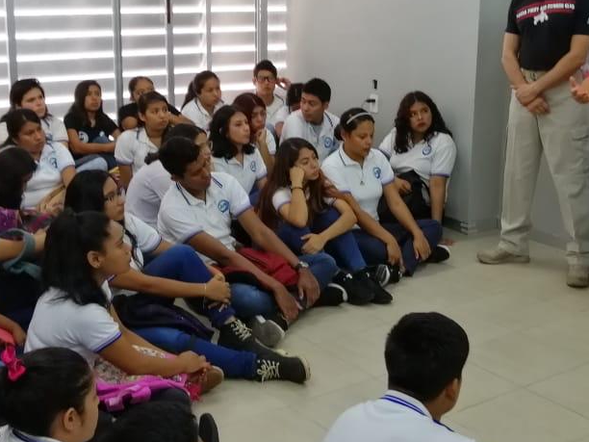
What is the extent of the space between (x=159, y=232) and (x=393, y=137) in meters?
1.84

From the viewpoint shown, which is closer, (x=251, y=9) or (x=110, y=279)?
(x=110, y=279)

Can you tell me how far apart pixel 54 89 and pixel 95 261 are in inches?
147

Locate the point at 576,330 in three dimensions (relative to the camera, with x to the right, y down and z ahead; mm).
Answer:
(1293, 503, 4213)

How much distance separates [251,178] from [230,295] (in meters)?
1.08

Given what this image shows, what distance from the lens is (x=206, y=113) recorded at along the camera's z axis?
238 inches

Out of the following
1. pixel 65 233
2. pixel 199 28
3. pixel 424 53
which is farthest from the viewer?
pixel 199 28

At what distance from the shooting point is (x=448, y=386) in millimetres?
2088

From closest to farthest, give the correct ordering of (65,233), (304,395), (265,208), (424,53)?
(65,233), (304,395), (265,208), (424,53)

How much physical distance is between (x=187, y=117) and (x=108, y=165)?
2.06 ft

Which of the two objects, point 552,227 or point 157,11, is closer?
point 552,227

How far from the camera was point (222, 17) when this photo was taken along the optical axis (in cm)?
699

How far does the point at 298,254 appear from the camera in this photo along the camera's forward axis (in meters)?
4.56

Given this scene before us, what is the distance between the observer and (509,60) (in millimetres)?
4953

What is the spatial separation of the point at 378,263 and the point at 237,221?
802mm

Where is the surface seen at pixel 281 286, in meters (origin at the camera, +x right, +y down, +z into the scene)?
(-0.05, 0.29, 4.22)

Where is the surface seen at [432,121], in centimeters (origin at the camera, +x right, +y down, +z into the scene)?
(82, -59, 548)

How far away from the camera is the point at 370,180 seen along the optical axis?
4.93 metres

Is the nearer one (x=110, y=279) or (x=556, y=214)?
(x=110, y=279)

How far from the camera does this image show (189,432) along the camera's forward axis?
177 cm

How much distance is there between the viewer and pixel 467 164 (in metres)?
5.53

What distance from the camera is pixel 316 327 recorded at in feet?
14.1

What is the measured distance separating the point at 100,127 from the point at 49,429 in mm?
4185
